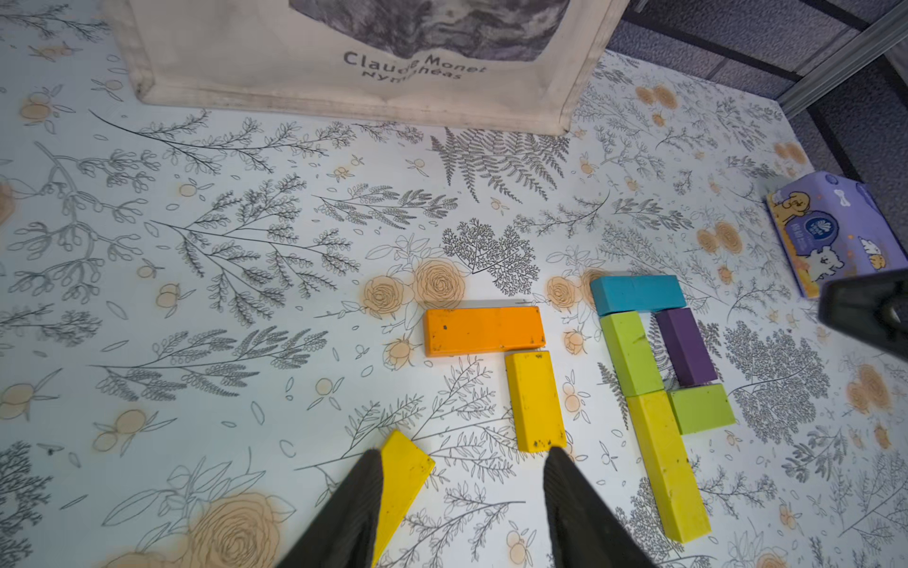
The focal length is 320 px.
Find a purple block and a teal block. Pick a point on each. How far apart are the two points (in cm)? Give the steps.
Purple block: at (685, 347), depth ≈ 27.2 cm
Teal block: at (636, 294), depth ≈ 27.6 cm
Difference across the image ≈ 5.8 cm
Depth difference = 27.6 − 27.2 = 0.4 cm
Distance = √(difference across the image² + depth difference²) = √(5.8² + 0.4²) = 5.8 cm
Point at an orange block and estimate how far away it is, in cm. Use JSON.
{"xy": [484, 330], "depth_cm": 22.1}
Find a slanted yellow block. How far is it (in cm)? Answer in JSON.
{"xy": [405, 472], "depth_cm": 17.5}
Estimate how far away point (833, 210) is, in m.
0.36
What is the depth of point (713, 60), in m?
0.52
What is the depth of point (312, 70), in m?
0.22
